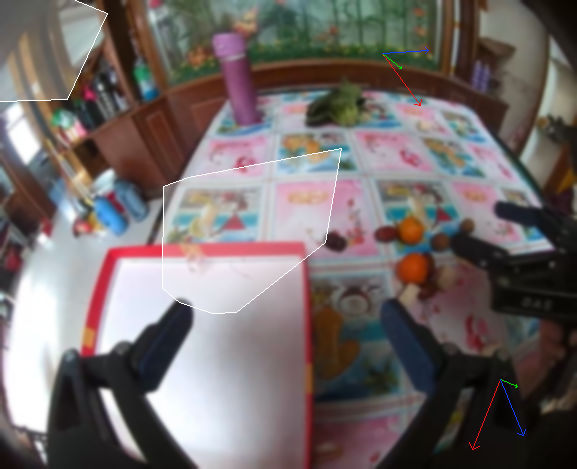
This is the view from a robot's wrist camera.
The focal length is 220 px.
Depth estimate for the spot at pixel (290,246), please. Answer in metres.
About 0.216 metres.
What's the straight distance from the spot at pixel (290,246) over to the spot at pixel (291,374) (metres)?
About 0.120 metres.
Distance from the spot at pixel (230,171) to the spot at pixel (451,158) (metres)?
About 0.421 metres.
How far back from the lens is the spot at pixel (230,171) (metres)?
About 0.349 metres.
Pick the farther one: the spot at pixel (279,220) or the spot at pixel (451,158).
The spot at pixel (451,158).
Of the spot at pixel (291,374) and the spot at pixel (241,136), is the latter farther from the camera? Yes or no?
Yes.
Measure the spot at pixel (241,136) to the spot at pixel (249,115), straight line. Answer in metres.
About 0.063 metres.
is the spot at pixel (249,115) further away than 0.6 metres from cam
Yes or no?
No.
